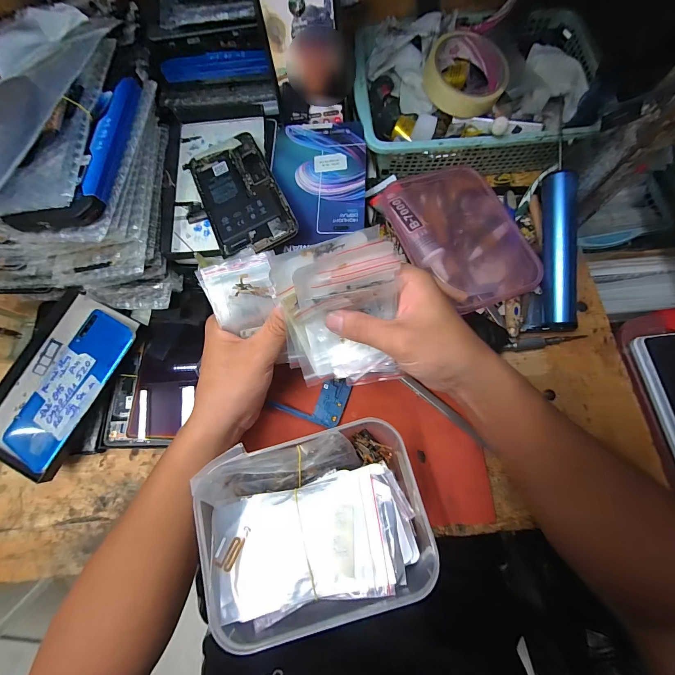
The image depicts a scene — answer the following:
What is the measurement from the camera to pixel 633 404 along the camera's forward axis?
0.314m

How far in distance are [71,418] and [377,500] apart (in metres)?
0.300

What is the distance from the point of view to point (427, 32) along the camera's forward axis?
35.6 cm

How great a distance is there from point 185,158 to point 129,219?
12.2cm

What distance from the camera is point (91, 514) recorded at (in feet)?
1.043

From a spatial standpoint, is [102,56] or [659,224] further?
[659,224]

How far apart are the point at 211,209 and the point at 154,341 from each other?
25.7 centimetres

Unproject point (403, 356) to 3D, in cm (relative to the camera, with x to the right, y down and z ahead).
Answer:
(4.7, 1.3, 23.1)

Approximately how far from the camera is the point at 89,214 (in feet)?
0.814

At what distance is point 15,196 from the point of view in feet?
0.802

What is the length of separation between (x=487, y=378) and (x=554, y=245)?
185 mm

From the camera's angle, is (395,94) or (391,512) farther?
(395,94)

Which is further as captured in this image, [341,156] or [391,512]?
[341,156]

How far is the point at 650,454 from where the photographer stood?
0.301 meters

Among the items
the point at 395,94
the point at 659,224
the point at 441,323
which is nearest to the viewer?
the point at 441,323

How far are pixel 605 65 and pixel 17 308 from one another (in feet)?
2.693

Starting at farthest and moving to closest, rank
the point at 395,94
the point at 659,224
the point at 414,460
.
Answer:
1. the point at 659,224
2. the point at 395,94
3. the point at 414,460

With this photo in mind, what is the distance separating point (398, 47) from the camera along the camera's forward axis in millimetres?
371

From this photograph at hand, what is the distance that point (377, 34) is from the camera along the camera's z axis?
379mm

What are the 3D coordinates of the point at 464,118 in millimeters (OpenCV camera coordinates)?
(151, -259, 380)

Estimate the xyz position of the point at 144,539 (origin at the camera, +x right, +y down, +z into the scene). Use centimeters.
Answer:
(-14.9, 15.6, 24.8)

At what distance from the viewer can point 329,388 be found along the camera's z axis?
33.4cm

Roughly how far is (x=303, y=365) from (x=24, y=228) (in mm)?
254
